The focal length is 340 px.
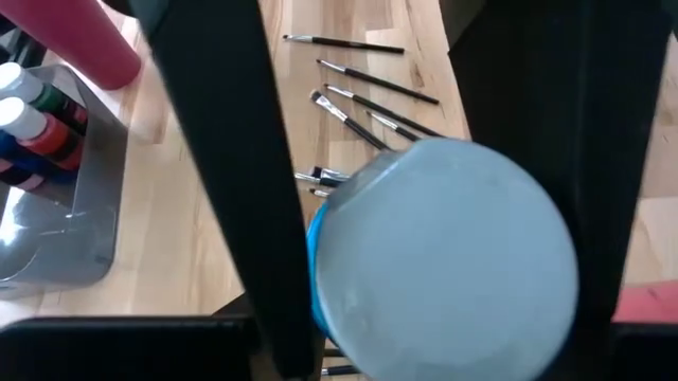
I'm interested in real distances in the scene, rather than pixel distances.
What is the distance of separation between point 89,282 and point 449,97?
381mm

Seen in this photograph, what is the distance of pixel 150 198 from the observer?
0.341 metres

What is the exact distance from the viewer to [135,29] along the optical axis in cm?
43.4

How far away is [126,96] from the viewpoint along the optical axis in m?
0.392

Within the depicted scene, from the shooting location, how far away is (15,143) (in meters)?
0.290

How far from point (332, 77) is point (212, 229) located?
204 millimetres

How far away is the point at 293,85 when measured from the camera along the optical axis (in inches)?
14.99

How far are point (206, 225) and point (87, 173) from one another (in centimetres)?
10.7

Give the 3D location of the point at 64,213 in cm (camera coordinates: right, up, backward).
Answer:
(-28.0, -1.9, -34.3)

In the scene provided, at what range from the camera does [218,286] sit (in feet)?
0.982

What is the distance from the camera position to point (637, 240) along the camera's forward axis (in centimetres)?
28.0

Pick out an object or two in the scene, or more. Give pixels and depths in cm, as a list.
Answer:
- pale grey cap (445, 254): 5.3 cm

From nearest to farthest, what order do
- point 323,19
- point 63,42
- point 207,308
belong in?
point 207,308, point 63,42, point 323,19

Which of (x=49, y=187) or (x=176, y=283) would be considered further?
(x=49, y=187)

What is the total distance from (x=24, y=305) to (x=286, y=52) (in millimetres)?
361

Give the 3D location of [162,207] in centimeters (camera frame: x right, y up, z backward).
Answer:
(-17.5, -1.4, -33.5)

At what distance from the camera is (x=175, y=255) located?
0.315 m

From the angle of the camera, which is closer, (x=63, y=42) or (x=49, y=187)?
(x=63, y=42)
